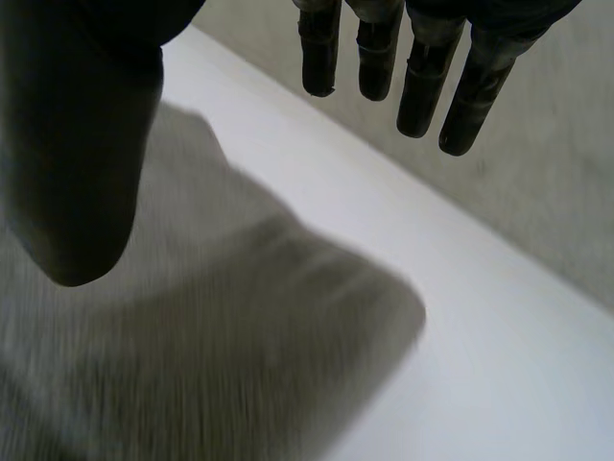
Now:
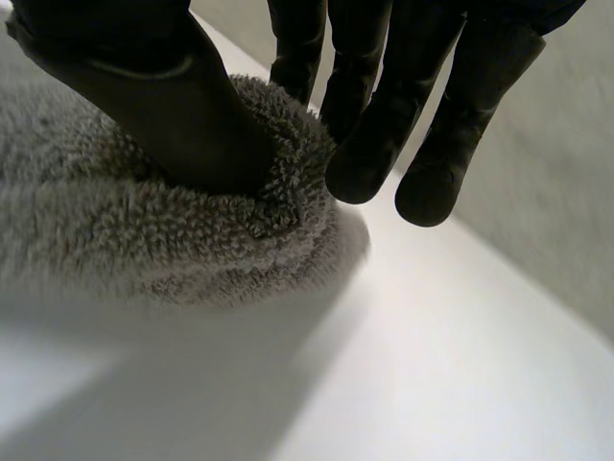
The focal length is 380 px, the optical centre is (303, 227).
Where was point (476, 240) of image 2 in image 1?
[542, 266]
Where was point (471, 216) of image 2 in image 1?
[534, 241]
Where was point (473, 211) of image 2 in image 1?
[536, 236]
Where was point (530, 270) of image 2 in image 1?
[605, 296]
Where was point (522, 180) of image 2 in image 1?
[590, 201]
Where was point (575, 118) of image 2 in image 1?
out of view
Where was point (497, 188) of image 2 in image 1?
[562, 211]
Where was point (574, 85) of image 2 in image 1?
out of view
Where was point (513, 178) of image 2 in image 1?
[579, 200]
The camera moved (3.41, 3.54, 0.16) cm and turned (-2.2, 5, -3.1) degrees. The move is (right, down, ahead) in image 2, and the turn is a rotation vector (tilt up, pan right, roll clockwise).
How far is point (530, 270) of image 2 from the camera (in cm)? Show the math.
Match in image 1: (605, 296)
Lens distortion: small
Corrected for the turn = (605, 296) rotated by (2.2, -5, 3.1) degrees = (549, 292)
Parallax in y = 292 - 270 = 22 px
Pixels from centre = 292 - 227 = 65 px
Depth = (focal length · move down - pixels from centre · move ahead) / parallax = (380 · 3.54 - 65 · 0.16) / 22 = (1345.2 - 10.4) / 22 = 1334.8 / 22 = 60.7 cm
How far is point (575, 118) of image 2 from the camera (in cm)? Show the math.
Match in image 1: out of view, so can't triangulate
Depth by eye ≈ 53.0 cm
